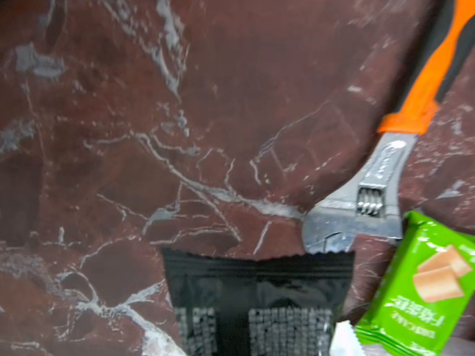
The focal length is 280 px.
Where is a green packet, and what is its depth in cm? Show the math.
Location: (439, 265)
Endpoints: (394, 355), (452, 230)
Apparent size = sqrt((452 - 394)**2 + (355 - 230)**2) = 138 px
Actual size ~ 7.5 cm
Depth = focal length * actual size / apparent size = 280 * 7.5 / 138 = 15.2 cm
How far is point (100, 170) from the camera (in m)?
0.172
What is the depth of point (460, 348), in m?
0.173
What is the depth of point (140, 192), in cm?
17.2
